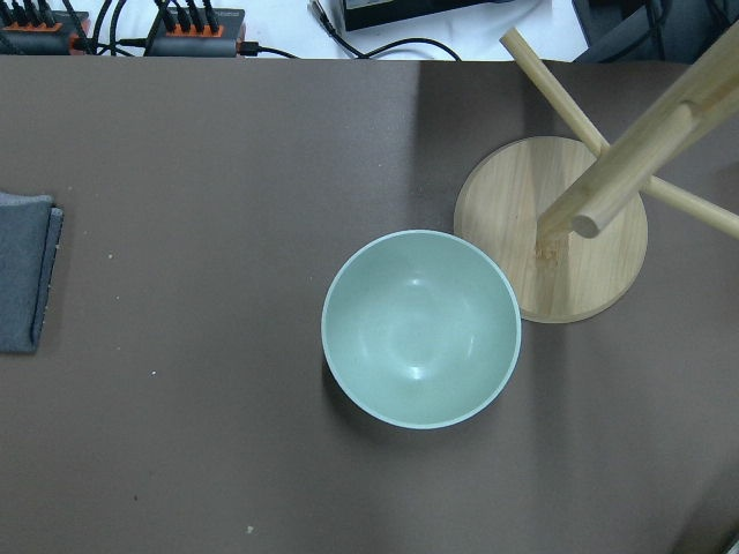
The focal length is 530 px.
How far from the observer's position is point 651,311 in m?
0.413

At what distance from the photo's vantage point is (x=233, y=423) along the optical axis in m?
0.406

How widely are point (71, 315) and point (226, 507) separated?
194mm

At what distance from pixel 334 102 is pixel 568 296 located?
0.247 m

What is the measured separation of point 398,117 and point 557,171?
0.446ft

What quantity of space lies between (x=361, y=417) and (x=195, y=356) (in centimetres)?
13.7

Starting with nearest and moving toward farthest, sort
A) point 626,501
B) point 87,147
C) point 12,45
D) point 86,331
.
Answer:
point 626,501, point 86,331, point 87,147, point 12,45

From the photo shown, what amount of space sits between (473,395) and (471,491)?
3.22 inches

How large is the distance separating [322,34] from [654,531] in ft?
1.798

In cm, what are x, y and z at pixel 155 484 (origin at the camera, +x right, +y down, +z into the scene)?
(-16.1, 15.6, 39.9)

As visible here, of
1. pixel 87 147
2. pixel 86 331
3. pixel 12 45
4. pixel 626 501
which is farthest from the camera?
pixel 12 45

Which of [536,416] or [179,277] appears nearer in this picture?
[536,416]

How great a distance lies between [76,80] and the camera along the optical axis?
461mm

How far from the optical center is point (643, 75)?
0.448 meters

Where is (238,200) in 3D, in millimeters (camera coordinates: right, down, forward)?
(-109, -62, 437)

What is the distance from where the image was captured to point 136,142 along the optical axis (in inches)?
17.67

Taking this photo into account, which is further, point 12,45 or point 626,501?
point 12,45

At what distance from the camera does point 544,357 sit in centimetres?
40.9

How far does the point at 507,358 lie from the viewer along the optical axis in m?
0.359

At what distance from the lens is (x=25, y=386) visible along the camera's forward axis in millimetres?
414

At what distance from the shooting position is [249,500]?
1.296ft

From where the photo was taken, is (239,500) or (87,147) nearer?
(239,500)

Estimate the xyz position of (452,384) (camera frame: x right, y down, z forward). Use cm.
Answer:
(5.9, 7.9, 38.6)
